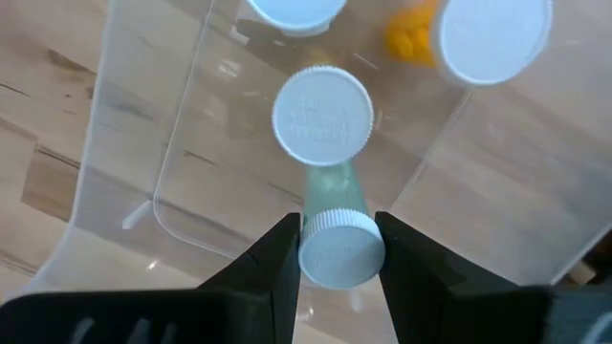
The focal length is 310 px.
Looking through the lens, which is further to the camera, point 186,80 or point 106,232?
point 106,232

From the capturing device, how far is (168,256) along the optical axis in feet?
0.589

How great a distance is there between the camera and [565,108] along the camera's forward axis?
0.468 ft

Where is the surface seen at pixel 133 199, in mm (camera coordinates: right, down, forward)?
(-96, 15, 165)

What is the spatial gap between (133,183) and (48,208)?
2.09 inches

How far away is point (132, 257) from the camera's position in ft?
0.590

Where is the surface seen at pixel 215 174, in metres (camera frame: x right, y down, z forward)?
(-0.050, 0.001, 0.158)

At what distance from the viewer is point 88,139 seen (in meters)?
0.151

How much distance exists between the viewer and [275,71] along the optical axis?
138 millimetres

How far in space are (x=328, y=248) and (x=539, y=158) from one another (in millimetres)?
130

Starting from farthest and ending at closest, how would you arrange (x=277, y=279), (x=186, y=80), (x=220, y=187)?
1. (x=220, y=187)
2. (x=186, y=80)
3. (x=277, y=279)

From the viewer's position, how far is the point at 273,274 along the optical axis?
6.4cm

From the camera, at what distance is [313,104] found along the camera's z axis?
0.078 m

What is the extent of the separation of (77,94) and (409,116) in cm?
15.5

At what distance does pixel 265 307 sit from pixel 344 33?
11.5 cm

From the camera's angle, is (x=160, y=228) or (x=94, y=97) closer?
(x=94, y=97)

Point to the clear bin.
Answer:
(191, 124)

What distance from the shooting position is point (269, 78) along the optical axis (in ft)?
0.456
